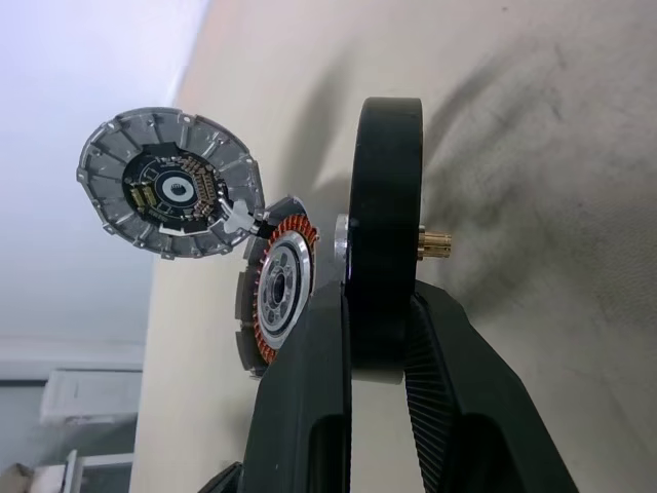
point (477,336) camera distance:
2.9 inches
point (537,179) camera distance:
4.7 inches
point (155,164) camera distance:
8.1 inches
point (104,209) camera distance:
8.5 inches
